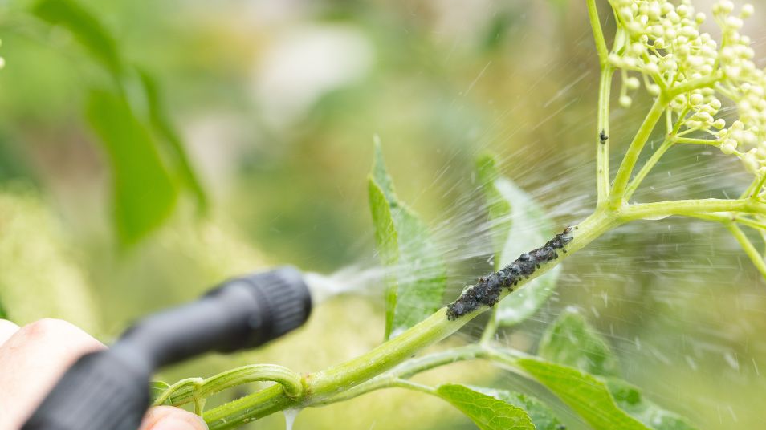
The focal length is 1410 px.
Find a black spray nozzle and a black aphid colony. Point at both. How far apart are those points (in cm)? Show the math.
Black spray nozzle: at (133, 363), depth ~ 29.4 cm
Black aphid colony: at (507, 277), depth ~ 33.8 cm
Offset across the image ~ 8.1 cm
Depth offset = 33.8 - 29.4 = 4.4 cm
Total distance = sqrt(offset across the image**2 + depth offset**2) = sqrt(8.1**2 + 4.4**2) = 9.2 cm
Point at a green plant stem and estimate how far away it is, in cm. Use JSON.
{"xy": [440, 324], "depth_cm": 33.1}
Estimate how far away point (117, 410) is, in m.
0.288
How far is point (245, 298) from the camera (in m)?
0.340
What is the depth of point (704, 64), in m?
0.321
